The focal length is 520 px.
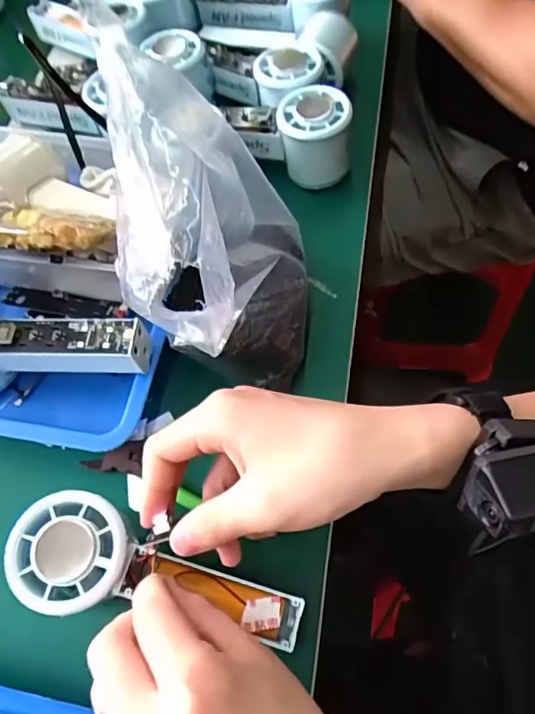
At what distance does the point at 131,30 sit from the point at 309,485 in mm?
431

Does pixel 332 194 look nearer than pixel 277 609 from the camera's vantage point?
No

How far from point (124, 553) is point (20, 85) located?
0.416m

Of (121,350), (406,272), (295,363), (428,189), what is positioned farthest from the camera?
(406,272)

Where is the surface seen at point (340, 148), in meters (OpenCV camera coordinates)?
(0.057, -0.164, 0.406)

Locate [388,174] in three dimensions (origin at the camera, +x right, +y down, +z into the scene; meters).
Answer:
(0.157, -0.236, 0.671)

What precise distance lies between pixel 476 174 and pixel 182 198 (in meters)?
0.474

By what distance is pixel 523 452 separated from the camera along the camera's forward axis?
0.746 feet

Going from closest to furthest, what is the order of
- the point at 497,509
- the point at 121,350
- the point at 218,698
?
the point at 218,698, the point at 497,509, the point at 121,350

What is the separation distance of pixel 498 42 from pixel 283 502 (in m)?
0.463

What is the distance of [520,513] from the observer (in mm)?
211

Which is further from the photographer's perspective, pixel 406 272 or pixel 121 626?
pixel 406 272

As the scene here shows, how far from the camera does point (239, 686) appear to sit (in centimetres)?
19.6

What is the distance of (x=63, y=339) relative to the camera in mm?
316

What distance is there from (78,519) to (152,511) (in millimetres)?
38

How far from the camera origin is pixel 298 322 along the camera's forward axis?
0.342 meters

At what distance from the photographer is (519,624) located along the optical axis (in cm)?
33.3

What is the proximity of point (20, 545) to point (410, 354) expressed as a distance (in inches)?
34.29

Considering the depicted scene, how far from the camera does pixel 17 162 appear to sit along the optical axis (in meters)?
0.358

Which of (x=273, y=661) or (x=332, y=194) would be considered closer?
(x=273, y=661)

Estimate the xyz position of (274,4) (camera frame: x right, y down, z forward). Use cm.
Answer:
(0.7, -33.9, 49.8)

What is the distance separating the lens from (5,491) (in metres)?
0.357

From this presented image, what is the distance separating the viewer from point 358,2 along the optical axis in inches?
22.90
